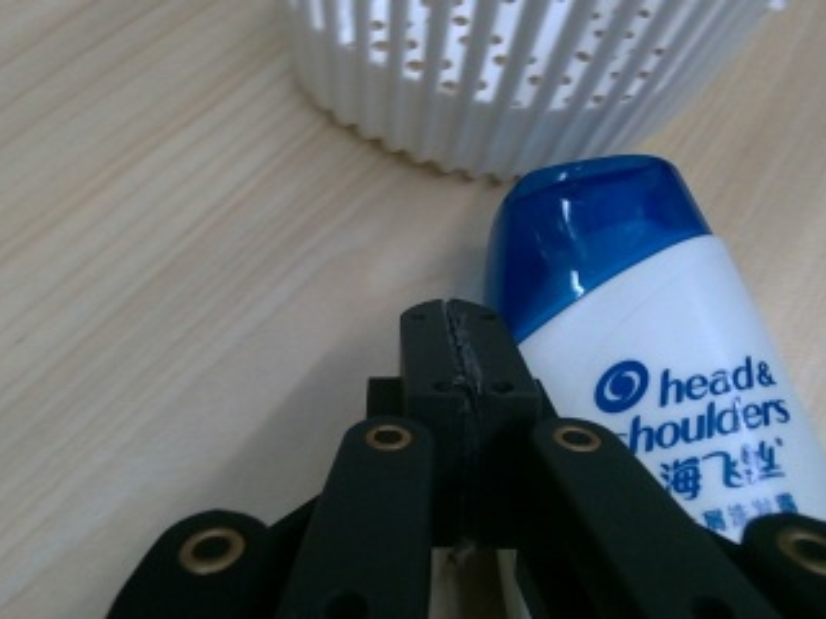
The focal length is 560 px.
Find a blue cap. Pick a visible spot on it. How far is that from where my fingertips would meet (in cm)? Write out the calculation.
Where the fingertips would meet: pixel (445, 346), depth ≈ 11.4 cm
Blue cap: pixel (592, 212), depth ≈ 9.8 cm
Ahead = object depth - fingertip depth = 9.8 - 11.4 = -1.6 cm
Right of the fingertips ≈ 2.5 cm
Down from the fingertips ≈ -2.5 cm
Distance = √(ahead² + right² + down²) = √((-1.6)² + 2.5² + (-2.5)²) = 3.9 cm
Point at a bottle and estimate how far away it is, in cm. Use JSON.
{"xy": [615, 290], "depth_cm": 10.8}
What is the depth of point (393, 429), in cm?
7.4
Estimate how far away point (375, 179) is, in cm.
14.5
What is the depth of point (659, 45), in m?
0.105
